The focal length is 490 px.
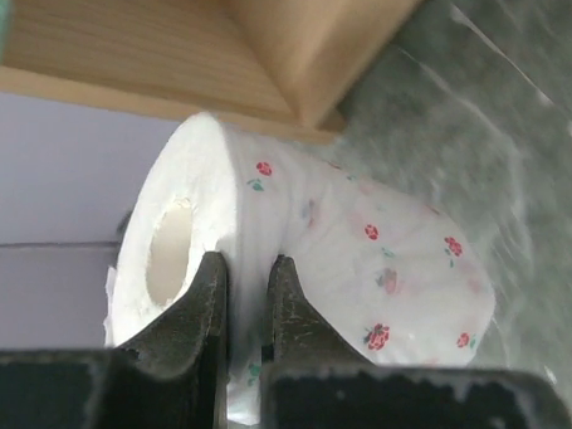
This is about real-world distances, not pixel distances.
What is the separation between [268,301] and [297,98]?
247 millimetres

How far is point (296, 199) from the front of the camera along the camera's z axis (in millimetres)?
160

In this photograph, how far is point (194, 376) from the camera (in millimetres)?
74

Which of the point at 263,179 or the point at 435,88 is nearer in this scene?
the point at 263,179

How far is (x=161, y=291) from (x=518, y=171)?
0.236 metres

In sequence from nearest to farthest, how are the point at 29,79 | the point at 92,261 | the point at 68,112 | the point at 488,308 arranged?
the point at 488,308
the point at 29,79
the point at 68,112
the point at 92,261

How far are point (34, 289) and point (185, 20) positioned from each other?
0.417 meters

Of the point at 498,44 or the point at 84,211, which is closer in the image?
the point at 498,44

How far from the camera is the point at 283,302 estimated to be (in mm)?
101

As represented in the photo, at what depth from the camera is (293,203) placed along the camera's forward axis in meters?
0.159

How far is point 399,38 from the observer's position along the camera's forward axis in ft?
1.207

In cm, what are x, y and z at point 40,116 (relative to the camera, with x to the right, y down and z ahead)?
(-24.5, -9.8, 48.4)

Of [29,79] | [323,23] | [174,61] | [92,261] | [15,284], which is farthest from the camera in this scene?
[92,261]

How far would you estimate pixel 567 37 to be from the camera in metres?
0.287

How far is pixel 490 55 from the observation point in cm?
31.9

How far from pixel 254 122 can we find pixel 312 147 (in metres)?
0.115

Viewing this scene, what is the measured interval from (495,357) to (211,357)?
0.276 m

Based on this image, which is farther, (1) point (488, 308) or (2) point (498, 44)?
(2) point (498, 44)

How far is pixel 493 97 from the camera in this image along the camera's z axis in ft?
1.042

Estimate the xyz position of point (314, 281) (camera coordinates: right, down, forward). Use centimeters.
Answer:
(0.9, 2.1, 15.5)

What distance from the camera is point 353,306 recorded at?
0.162 metres

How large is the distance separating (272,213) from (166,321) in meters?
0.066

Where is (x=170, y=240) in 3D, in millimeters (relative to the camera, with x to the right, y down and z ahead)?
(-42, 10, 178)
